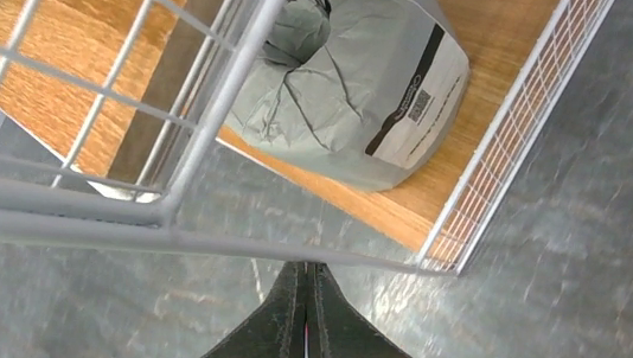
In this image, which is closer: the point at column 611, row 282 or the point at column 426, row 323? the point at column 611, row 282
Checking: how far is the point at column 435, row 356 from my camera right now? about 29.4 cm
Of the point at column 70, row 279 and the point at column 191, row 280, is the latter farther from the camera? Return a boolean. false
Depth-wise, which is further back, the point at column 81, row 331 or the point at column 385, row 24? the point at column 81, row 331
